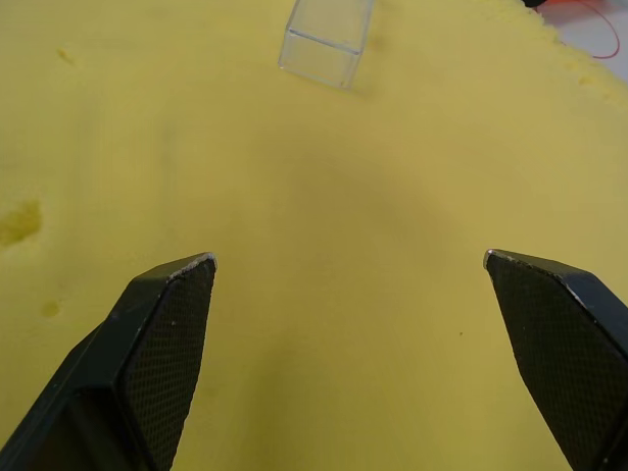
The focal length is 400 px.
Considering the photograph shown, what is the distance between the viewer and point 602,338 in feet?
0.20

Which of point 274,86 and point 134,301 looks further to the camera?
point 274,86

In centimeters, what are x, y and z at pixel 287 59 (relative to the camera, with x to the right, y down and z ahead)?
(-1.4, -9.0, 20.4)

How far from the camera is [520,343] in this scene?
0.09m

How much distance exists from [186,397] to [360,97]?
0.556 ft

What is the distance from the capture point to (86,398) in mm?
56

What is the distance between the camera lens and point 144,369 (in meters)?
0.06

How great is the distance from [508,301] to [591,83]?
26.1cm

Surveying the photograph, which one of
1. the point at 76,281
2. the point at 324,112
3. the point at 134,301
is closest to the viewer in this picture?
the point at 134,301

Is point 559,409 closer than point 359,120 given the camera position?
Yes

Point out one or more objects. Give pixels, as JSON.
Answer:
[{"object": "clear cover", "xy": [327, 35]}]

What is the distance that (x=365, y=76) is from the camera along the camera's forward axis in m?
0.21

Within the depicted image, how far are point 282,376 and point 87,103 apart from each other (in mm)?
136

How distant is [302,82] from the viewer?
0.659 feet

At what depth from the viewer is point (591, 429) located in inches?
2.57

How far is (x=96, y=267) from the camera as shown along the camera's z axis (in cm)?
13.4

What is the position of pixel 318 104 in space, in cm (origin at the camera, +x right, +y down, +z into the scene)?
(0.2, -6.5, 19.6)
